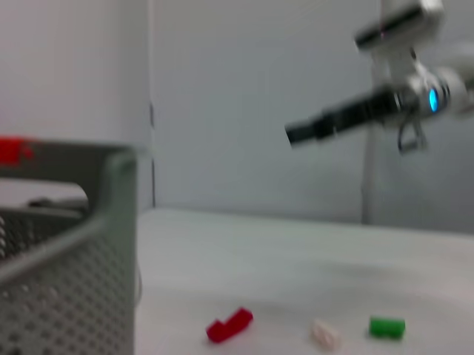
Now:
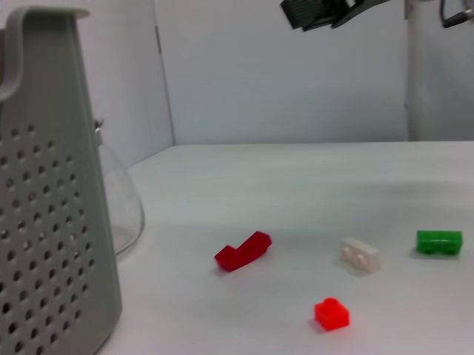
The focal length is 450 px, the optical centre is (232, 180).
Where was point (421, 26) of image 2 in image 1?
[378, 127]
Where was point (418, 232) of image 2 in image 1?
[371, 318]
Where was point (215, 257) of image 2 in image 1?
[206, 330]
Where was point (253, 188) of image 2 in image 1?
[232, 260]
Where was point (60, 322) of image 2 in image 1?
out of view
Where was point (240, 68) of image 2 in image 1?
[222, 143]
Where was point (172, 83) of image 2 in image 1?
[158, 149]
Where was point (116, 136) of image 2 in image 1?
hidden
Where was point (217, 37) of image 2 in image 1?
[204, 115]
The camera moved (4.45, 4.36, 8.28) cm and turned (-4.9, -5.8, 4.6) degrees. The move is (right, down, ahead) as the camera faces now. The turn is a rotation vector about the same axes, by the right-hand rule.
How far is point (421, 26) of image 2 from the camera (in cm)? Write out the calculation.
Same point in image 1: (378, 127)
Lens distortion: small
With the camera's turn undone = (378, 127) rotated by (4.9, 5.8, -4.6) degrees = (426, 70)
Shift in y = 70 - 26 = 44 px
Pixels from centre = 70 - 180 = -110 px
Depth = (focal length * move down - pixels from centre * move ahead) / shift = (450 * 4.36 - (-110) * 8.28) / 44 = (1962 - (-910.8)) / 44 = 2872.8 / 44 = 65.3 cm
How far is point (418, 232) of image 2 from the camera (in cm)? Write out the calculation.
Same point in image 1: (371, 318)
Lens distortion: small
With the camera's turn undone = (371, 318) rotated by (4.9, 5.8, -4.6) degrees = (428, 268)
Shift in y = 268 - 232 = 36 px
Pixels from centre = 268 - 180 = 88 px
Depth = (focal length * move down - pixels from centre * move ahead) / shift = (450 * 4.36 - 88 * 8.28) / 36 = (1962 - 728.64) / 36 = 1233.36 / 36 = 34.3 cm
